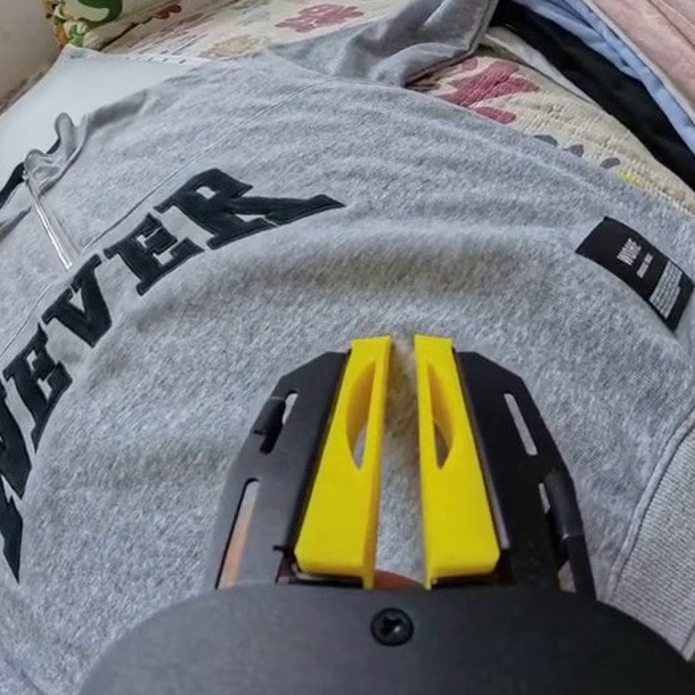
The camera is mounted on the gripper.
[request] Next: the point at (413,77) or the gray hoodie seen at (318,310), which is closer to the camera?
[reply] gray hoodie seen at (318,310)
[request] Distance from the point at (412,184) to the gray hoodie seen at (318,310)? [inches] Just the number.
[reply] 5.4
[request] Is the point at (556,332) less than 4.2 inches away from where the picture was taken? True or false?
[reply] False
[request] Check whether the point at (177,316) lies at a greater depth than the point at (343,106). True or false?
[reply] False
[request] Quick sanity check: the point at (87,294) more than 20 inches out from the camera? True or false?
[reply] False
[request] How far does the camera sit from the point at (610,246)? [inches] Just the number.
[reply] 9.3
